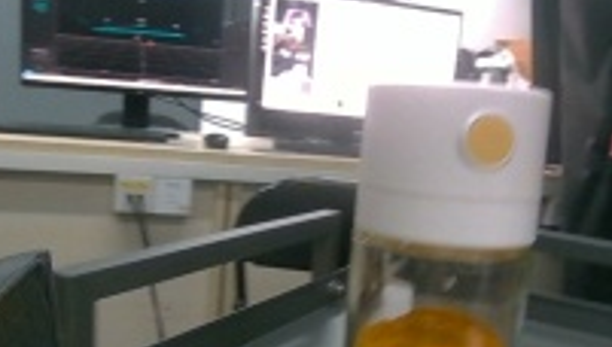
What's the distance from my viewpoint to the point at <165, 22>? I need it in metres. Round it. 1.83 metres
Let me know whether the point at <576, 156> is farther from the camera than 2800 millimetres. no
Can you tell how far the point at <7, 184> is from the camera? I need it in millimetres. 1426 millimetres
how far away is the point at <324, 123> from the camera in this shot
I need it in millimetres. 1985 millimetres
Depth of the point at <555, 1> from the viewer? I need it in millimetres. 1870 millimetres
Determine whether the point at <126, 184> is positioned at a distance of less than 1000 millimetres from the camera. no
